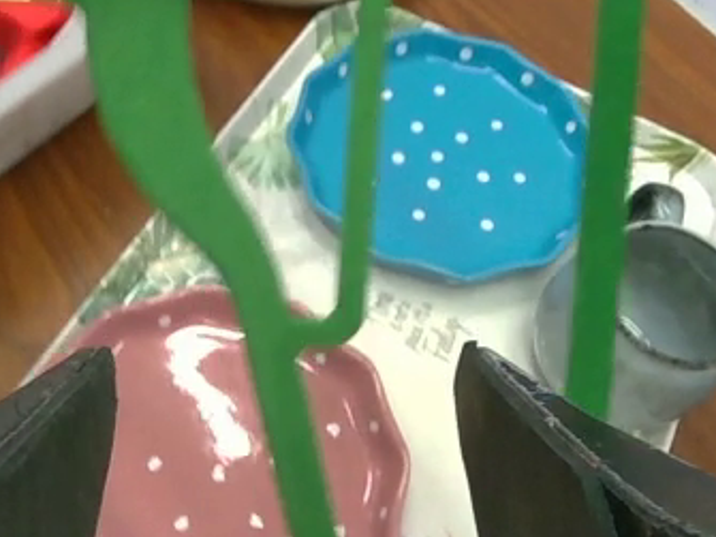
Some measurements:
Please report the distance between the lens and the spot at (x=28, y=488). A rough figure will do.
Around 98 millimetres.

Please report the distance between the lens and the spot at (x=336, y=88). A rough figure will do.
Around 550 millimetres.

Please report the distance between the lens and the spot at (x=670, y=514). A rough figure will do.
Around 78 millimetres.

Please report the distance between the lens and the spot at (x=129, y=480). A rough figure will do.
Around 406 millimetres.

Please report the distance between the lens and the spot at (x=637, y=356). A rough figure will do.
Around 398 millimetres.

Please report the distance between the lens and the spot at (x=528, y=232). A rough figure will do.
Around 513 millimetres.

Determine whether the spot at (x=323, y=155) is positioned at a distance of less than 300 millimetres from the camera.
No.

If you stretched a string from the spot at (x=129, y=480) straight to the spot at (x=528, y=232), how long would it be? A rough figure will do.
Around 270 millimetres.

